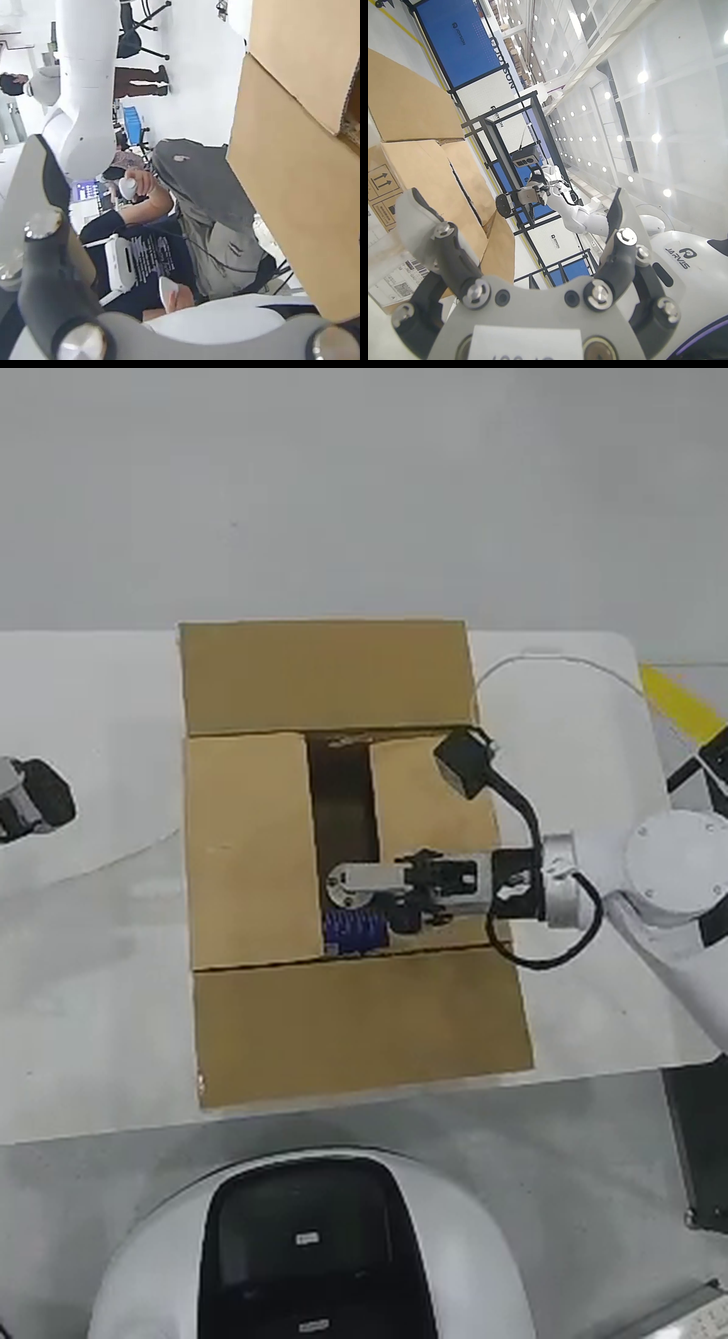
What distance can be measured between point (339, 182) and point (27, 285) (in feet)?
0.548

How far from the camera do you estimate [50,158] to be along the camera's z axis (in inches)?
4.42

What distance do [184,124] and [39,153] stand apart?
299.7 cm

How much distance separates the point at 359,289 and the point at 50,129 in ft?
1.709

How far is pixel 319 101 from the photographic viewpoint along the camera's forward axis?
7.15 inches

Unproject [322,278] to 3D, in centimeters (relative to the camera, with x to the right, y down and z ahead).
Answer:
(9.4, 6.8, 23.0)

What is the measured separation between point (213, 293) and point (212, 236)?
0.169 metres

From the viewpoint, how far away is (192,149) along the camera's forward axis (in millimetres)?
998

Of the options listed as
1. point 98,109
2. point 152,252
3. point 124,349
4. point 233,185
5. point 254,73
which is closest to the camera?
point 124,349

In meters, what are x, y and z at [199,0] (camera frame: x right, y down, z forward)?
(0.107, -1.224, 2.174)

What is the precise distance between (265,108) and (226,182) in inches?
26.12

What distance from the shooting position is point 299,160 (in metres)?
0.223

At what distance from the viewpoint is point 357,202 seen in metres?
0.180

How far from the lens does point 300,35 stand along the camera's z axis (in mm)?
178

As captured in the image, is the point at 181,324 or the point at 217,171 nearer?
the point at 181,324

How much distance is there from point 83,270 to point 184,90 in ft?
9.418

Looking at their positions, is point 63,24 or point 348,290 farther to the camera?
point 63,24

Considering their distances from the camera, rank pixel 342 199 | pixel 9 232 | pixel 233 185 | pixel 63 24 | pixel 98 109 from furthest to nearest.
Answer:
pixel 233 185 > pixel 98 109 > pixel 63 24 > pixel 342 199 > pixel 9 232

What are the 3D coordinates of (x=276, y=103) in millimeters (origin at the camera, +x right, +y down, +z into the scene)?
(67, -53, 232)

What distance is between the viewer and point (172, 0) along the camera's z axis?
8.987ft

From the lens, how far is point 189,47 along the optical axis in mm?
2548

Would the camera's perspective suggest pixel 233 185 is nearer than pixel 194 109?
Yes

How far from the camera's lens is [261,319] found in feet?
1.628
